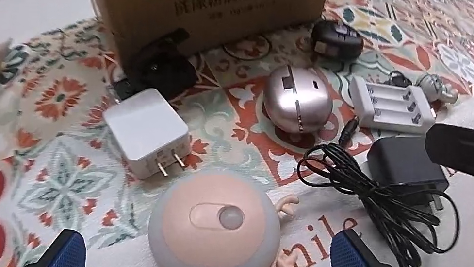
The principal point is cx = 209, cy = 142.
What is the camera-relative position of the round pink-and-grey night light, in m, with the axes x right, y down, z forward?

(0.003, 0.040, 0.137)

